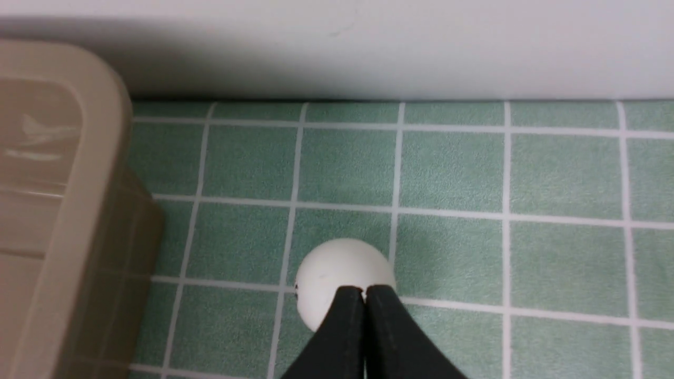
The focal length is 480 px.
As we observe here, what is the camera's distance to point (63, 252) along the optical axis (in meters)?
0.115

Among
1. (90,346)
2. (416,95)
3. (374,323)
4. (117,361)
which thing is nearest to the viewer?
(374,323)

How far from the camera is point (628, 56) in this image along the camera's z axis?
0.183m

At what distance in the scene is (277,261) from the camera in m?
0.203

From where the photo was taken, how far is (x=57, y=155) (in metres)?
0.211

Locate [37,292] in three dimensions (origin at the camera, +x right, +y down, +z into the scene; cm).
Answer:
(-7.3, 2.2, 11.3)

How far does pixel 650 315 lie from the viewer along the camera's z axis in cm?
17.8

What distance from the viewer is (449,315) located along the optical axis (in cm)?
18.8

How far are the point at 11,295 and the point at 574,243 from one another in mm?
239

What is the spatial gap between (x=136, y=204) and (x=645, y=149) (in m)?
0.200

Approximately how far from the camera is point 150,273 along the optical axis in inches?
8.05

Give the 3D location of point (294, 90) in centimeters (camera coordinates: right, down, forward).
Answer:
(-2.5, -5.1, 22.9)

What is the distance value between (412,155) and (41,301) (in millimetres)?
145

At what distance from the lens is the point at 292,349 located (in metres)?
0.192

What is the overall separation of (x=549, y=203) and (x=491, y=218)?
2.4 centimetres

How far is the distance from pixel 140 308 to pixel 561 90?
0.659ft

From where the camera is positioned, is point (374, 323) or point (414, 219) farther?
point (414, 219)

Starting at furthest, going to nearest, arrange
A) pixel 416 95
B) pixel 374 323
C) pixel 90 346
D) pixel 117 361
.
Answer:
pixel 416 95, pixel 117 361, pixel 90 346, pixel 374 323

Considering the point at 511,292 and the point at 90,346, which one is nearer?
the point at 90,346

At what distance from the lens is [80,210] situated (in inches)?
4.64

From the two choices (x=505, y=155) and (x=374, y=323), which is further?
(x=505, y=155)

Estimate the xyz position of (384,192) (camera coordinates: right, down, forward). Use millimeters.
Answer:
(16, -3, 205)

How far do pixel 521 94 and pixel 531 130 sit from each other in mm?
18
